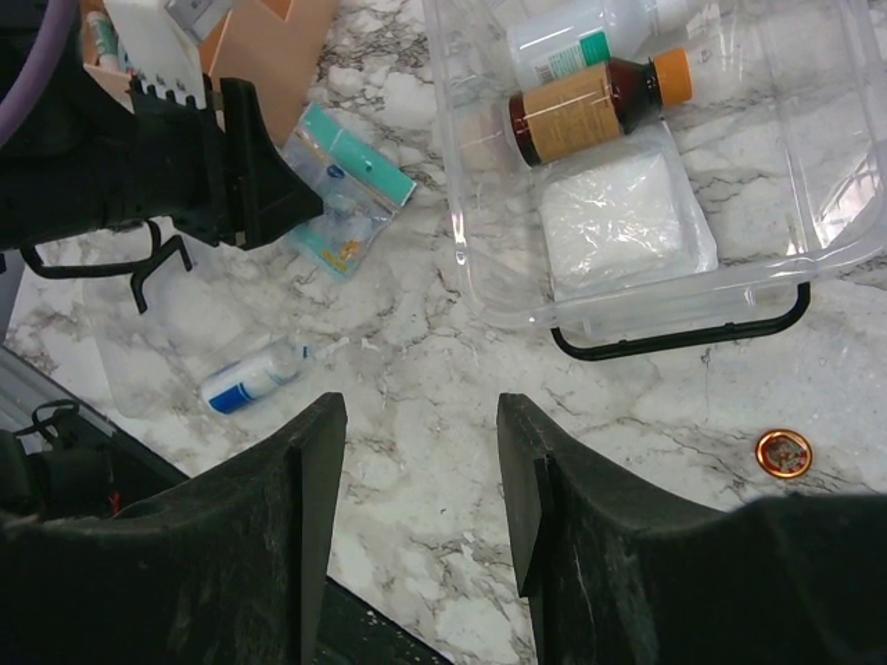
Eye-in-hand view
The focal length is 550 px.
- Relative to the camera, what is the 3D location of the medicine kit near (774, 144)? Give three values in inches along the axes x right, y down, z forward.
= 7.2, -4.2, 11.8
